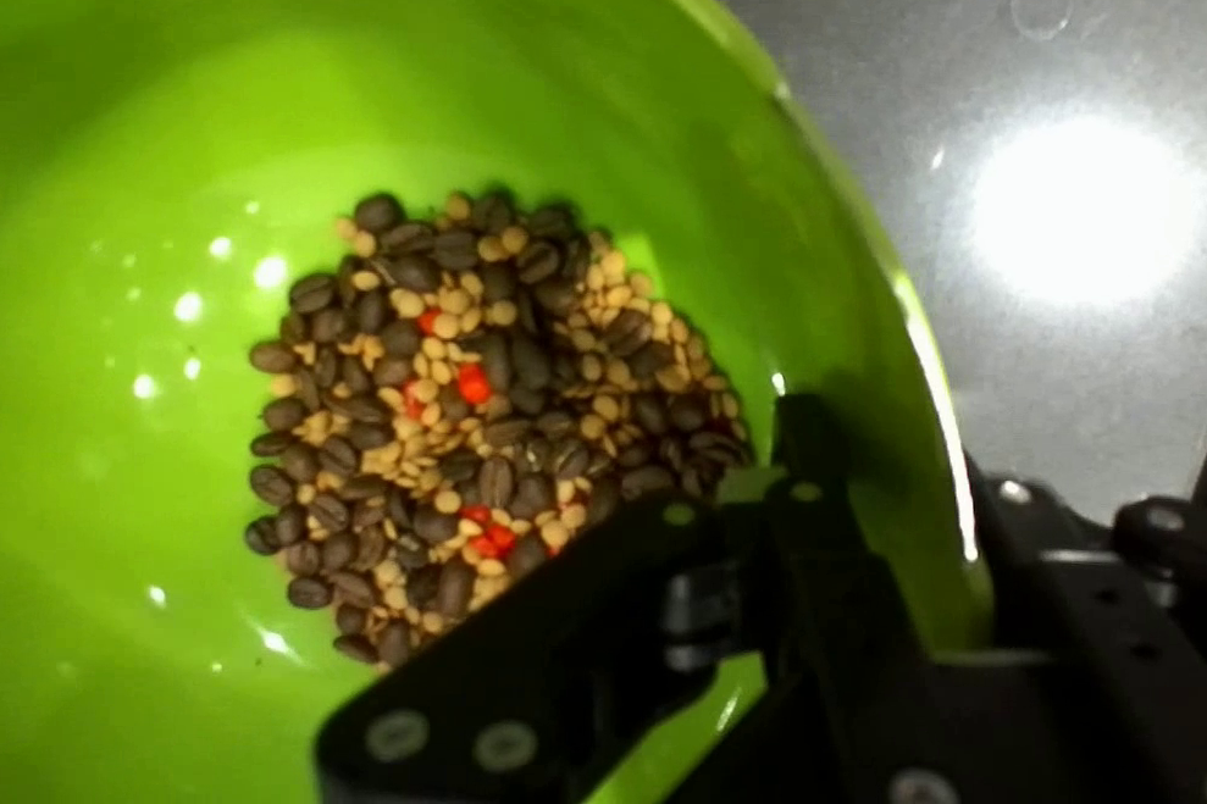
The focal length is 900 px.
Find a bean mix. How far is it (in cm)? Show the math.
Location: (482, 438)
Edges: (257, 498), (650, 286)
Apparent size = √((650 - 257)² + (498 - 286)²) = 447 px
Physical size ≈ 10.0 cm
Distance from the camera = focal length · physical size / apparent size = 900 · 10.0 / 447 = 20.1 cm
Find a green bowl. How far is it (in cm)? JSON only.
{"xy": [103, 473], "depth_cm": 18.4}
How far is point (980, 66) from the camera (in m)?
0.192
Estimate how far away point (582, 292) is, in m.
0.191
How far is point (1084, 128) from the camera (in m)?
0.195
